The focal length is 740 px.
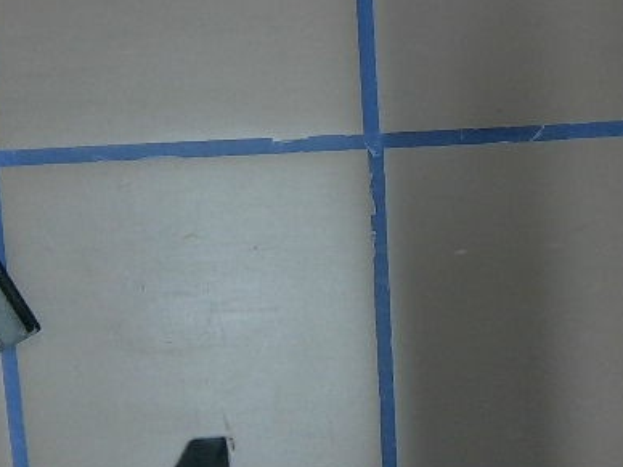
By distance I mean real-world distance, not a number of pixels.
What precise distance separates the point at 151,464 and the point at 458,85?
1.043 feet

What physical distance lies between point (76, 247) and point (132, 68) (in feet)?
0.391

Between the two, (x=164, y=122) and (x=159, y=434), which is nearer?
(x=164, y=122)

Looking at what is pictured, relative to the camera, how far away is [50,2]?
1.516 ft

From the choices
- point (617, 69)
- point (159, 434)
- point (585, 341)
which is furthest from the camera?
point (159, 434)

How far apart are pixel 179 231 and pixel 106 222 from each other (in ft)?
0.148

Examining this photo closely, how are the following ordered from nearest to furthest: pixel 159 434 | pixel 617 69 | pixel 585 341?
pixel 617 69 < pixel 585 341 < pixel 159 434

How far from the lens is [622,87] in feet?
1.454

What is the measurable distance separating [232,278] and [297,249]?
0.151 feet

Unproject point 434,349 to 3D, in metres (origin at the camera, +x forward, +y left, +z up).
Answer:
(0.486, -0.080, -0.075)

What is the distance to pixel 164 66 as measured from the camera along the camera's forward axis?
1.523ft

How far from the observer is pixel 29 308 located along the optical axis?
0.501 m

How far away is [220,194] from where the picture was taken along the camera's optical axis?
0.477 m

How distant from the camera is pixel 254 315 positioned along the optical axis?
491 millimetres

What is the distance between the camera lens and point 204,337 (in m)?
0.496

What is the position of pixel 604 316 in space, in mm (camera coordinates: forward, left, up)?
(473, -190, -55)

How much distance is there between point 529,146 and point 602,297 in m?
0.111

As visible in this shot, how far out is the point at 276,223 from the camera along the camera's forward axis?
47.8cm

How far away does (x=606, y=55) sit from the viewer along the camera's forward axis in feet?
1.445

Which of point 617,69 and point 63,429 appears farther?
point 63,429

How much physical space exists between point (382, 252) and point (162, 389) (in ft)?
0.553

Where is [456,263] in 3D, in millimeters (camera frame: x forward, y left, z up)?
(473, -93, -20)

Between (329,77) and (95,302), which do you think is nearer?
(329,77)
